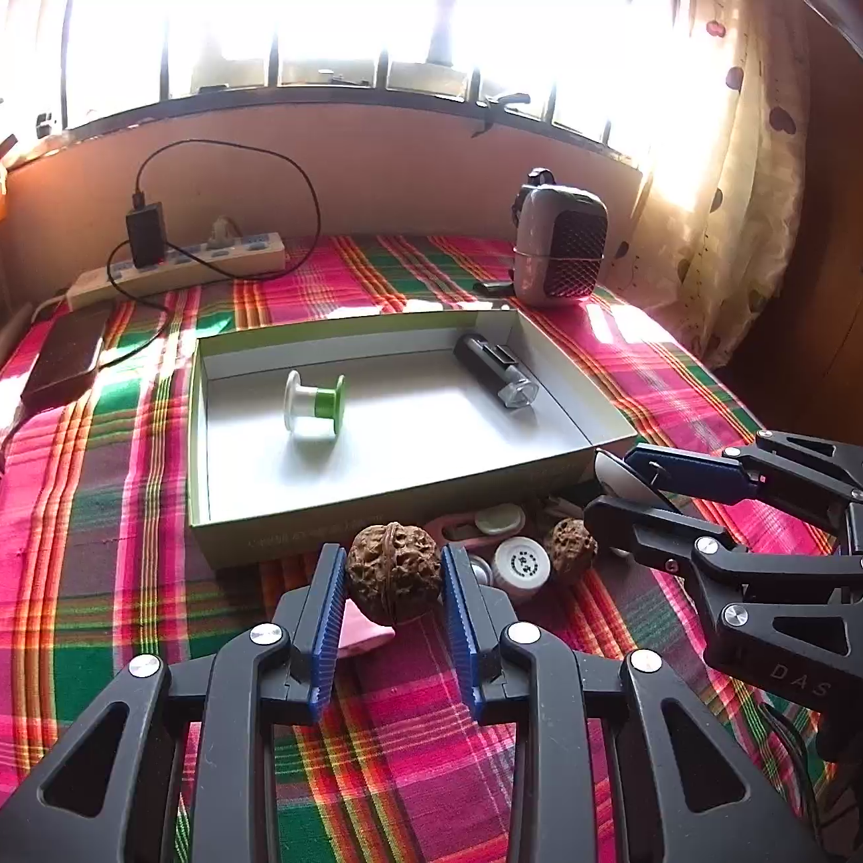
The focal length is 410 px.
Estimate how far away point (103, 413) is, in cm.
23.2
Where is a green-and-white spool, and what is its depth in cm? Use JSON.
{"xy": [314, 400], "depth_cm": 21.7}
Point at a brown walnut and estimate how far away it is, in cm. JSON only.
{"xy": [392, 581], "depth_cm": 10.5}
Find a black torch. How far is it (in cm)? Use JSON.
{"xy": [495, 369], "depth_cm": 26.6}
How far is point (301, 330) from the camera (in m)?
0.26
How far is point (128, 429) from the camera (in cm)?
22.5
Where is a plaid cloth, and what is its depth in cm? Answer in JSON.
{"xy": [60, 565], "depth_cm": 15.6}
